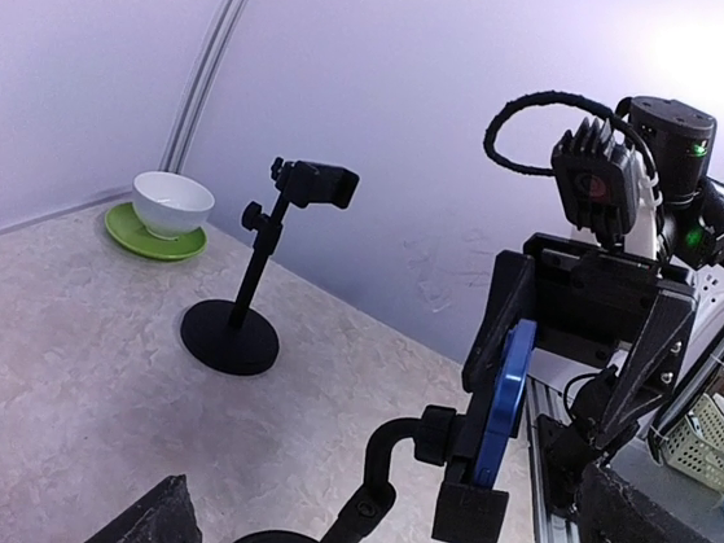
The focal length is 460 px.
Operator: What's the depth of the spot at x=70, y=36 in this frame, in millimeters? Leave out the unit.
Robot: 421
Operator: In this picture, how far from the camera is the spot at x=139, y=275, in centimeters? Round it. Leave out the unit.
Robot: 51
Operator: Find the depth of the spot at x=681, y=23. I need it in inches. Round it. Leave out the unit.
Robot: 20
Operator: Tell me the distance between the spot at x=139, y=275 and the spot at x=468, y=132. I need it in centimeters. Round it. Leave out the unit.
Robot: 50
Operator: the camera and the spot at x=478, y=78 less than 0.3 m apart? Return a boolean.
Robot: False
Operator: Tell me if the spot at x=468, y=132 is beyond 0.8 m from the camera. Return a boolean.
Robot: False
